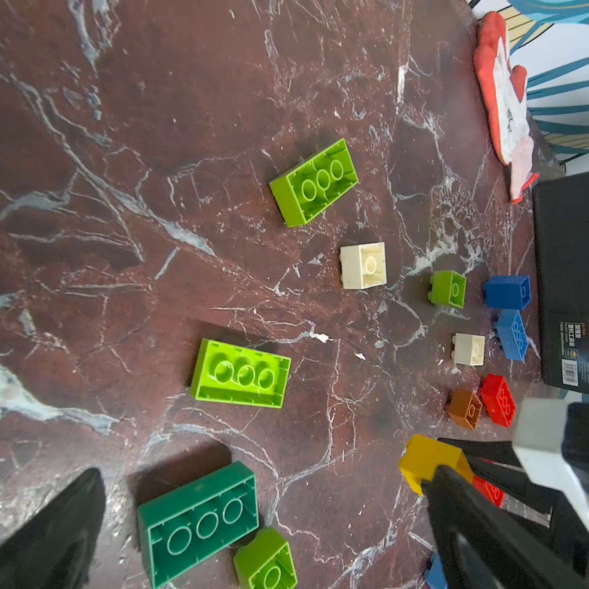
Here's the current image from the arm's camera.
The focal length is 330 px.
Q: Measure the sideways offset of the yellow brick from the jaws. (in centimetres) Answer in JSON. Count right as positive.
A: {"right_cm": 11.9}
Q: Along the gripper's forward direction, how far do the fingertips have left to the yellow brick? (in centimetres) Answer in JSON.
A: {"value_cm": 10.5}
